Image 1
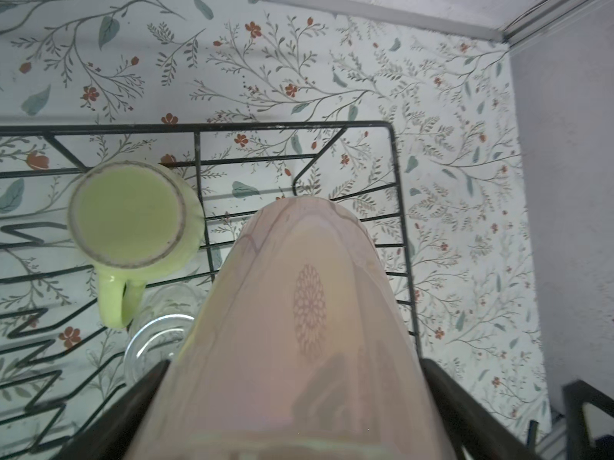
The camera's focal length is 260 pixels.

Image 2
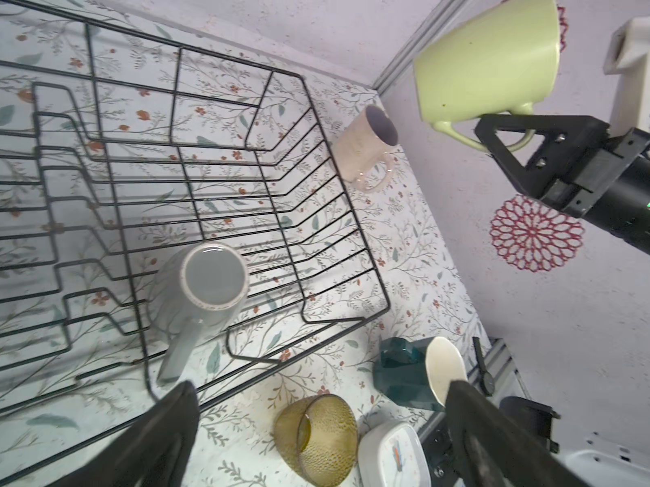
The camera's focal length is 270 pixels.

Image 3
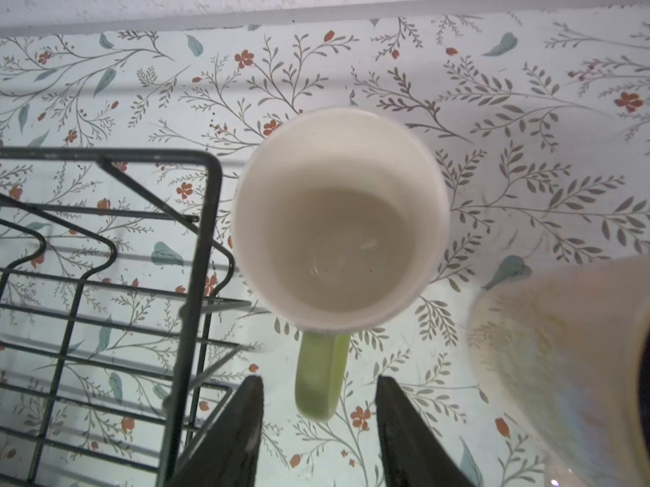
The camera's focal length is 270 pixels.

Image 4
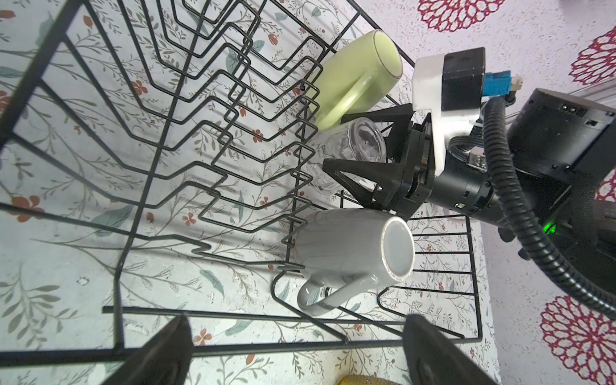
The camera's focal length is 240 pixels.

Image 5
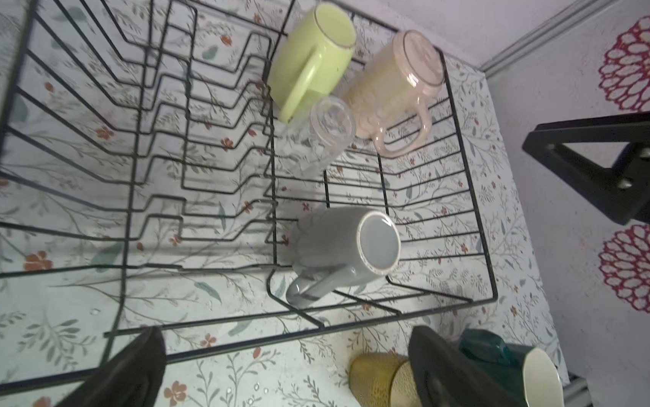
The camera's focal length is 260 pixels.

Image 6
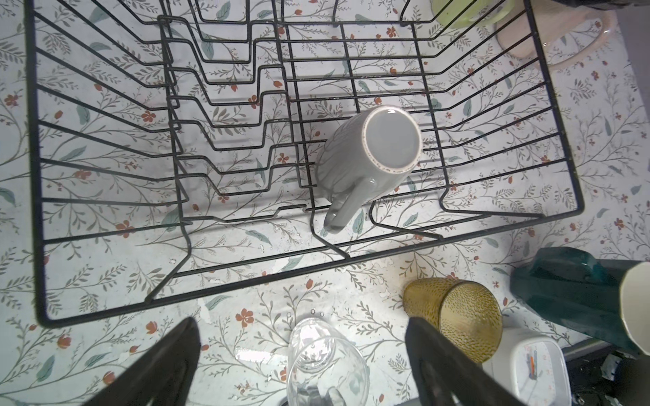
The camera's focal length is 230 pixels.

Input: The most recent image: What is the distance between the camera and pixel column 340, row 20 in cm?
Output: From the lens, pixel column 340, row 20 is about 32.5 cm away.
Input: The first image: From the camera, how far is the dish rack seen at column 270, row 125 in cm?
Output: Along the camera's viewing axis, the dish rack seen at column 270, row 125 is 18.4 cm out.
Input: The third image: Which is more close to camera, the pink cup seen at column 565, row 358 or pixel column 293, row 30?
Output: Between pixel column 293, row 30 and the pink cup seen at column 565, row 358, the nearer to the camera turns out to be the pink cup seen at column 565, row 358.
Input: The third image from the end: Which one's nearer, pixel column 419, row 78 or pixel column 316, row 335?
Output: Looking at pixel column 419, row 78 and pixel column 316, row 335, the camera sits closer to pixel column 419, row 78.
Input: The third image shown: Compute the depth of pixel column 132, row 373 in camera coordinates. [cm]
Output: From the look of it, pixel column 132, row 373 is 21.0 cm from the camera.
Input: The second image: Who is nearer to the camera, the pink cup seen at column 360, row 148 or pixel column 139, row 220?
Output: Looking at the pink cup seen at column 360, row 148 and pixel column 139, row 220, what sits nearer the lens is pixel column 139, row 220.
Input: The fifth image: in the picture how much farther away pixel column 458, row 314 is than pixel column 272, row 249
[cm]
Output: The depth offset of pixel column 458, row 314 relative to pixel column 272, row 249 is 15.0 cm.
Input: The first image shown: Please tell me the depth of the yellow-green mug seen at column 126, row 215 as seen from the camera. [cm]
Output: The z-distance from the camera to the yellow-green mug seen at column 126, row 215 is 13.7 cm.
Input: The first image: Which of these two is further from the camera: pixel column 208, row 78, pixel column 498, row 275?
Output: Between pixel column 208, row 78 and pixel column 498, row 275, the object deeper in the scene is pixel column 498, row 275.
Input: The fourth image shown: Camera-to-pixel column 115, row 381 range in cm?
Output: The camera is separated from pixel column 115, row 381 by 6.3 cm.
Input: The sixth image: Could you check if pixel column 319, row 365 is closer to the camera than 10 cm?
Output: No.
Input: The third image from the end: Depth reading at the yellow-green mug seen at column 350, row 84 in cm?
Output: The yellow-green mug seen at column 350, row 84 has a depth from the camera of 27.7 cm.
